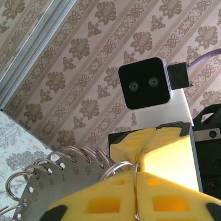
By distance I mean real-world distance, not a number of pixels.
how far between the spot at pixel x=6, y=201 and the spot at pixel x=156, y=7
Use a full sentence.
distance from the spot at pixel x=6, y=201 to the spot at pixel x=156, y=7 is roughly 616mm
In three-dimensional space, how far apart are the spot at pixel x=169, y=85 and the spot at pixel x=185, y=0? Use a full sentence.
The distance from the spot at pixel x=169, y=85 to the spot at pixel x=185, y=0 is 530mm.
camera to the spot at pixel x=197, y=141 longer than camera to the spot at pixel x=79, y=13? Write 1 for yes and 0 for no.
0
